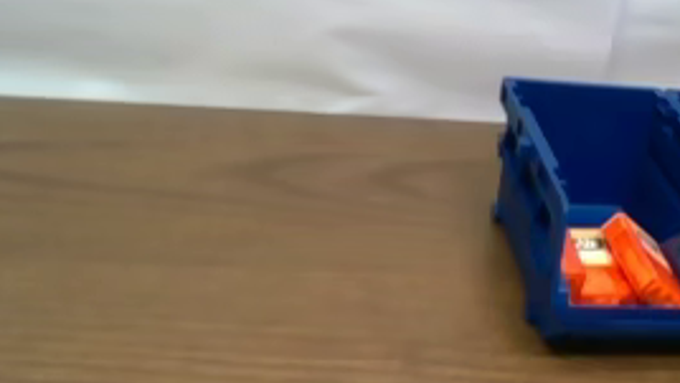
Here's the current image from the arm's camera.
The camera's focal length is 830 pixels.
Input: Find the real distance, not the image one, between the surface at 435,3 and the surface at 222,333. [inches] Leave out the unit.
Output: 11.6
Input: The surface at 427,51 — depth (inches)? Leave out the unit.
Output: 23.3
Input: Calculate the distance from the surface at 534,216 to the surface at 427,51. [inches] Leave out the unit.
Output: 8.9
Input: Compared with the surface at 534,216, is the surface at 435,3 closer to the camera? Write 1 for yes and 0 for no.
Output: 0
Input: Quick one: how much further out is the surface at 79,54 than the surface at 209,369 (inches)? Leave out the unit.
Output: 9.2
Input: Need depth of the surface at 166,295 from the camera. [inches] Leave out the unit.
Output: 16.5
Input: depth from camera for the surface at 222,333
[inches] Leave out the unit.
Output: 15.5
